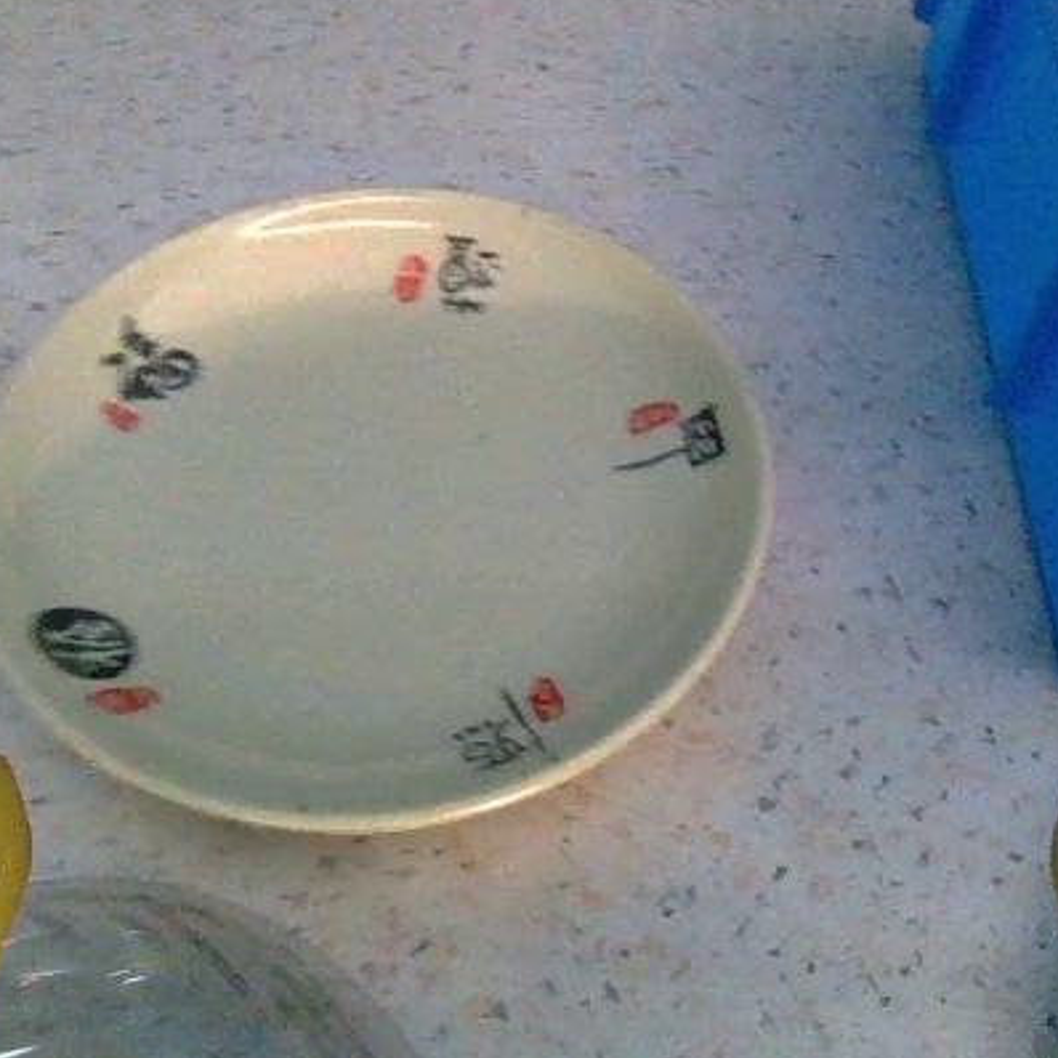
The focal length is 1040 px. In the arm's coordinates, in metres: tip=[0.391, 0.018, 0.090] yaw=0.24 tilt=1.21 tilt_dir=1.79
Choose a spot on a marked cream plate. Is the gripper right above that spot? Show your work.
Marked cream plate: at (368, 498)
Going straight down, the gripper lands at: (509, 1024)
Error right in the picture ≈ -0.032 m
Error up in the picture ≈ 0.094 m
Picture right, in the arm's axes = (cos(yaw), sin(yaw)) = (cos(0.24), sin(0.24)) = (0.971, 0.238)
Picture up, in the arm's axes = (-sin(yaw), cos(yaw)) = (-0.238, 0.971)
Move = error right * picture right + error up * picture up = -0.032 * (0.971, 0.238) + 0.094 * (-0.238, 0.971) = (-0.053, 0.084) m
Goal = tip + move = (0.391, 0.018) + (-0.053, 0.084) = (0.338, 0.102) m
Length of the move = sqrt((-0.053)^2 + 0.084^2) = 0.099 m
Lined up (within 0.02 m)? 0.099 >= 0.02, so no
